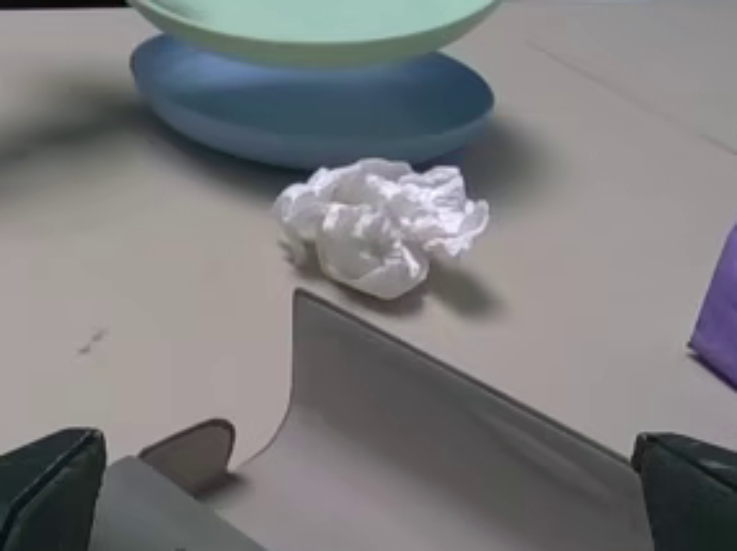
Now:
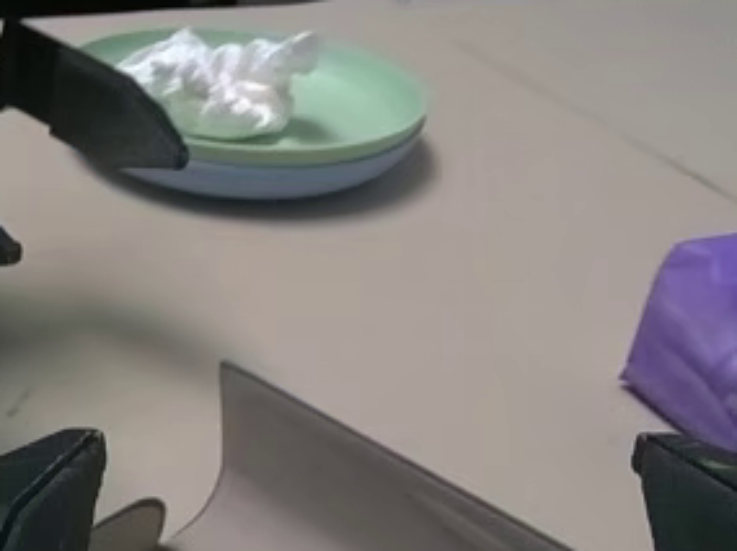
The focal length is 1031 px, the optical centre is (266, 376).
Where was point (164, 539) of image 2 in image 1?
[232, 466]
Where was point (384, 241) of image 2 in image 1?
hidden
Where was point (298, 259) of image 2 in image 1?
hidden
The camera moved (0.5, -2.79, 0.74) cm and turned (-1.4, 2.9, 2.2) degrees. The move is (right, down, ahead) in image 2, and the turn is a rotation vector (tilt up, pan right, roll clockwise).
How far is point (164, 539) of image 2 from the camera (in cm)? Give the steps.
In image 1: (232, 466)
Lens distortion: small
Corrected for the turn = (232, 466) rotated by (1.4, -2.9, -2.2) degrees = (183, 443)
Disparity in y = 443 − 539 = -96 px
Pixels from centre = 443 − 376 = 67 px
Depth = (focal length × move down − pixels from centre × move ahead) / disparity = (1031 × (-2.79) − 67 × 0.74) / (-96) = (-2876.49 − 49.58) / (-96) = -2926.07 / (-96) = 30.5 cm
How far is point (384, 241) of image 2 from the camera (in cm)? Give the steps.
In image 1: hidden, so can't triangulate
Estimated depth ≈ 46.8 cm
